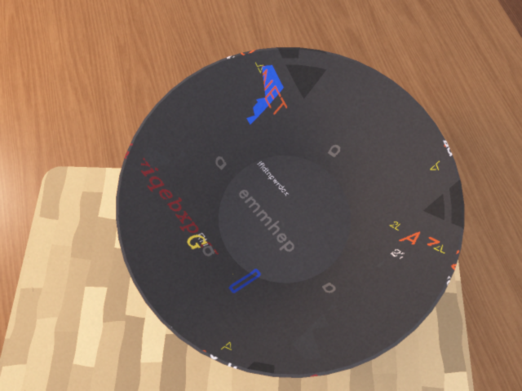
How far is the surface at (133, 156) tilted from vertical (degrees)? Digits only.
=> 37
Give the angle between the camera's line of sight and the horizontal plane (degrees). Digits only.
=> 71
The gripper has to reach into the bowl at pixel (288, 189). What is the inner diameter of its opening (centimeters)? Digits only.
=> 19.5
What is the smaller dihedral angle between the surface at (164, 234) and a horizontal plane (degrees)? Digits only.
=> 48
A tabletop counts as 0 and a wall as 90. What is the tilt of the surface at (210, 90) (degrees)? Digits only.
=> 50
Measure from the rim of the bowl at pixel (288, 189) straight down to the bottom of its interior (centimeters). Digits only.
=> 5.6
